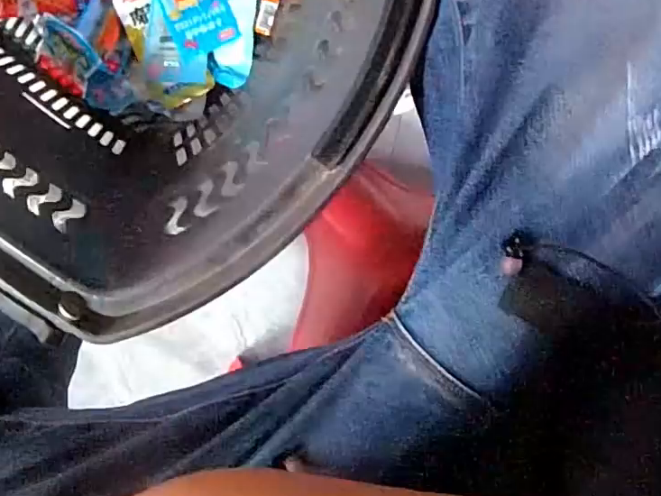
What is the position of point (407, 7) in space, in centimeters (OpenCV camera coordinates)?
(4.4, -13.6, 29.1)

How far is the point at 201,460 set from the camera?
0.28 metres

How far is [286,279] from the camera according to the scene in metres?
0.80

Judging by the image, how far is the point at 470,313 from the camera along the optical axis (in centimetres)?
29.4

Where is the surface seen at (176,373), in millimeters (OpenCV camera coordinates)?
(-225, 191, 788)

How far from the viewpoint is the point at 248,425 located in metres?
0.29

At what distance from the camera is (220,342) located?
790mm

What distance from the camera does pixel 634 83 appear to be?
236 mm

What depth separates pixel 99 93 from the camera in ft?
1.80

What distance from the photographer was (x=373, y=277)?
0.47 m

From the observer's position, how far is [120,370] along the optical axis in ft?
2.51
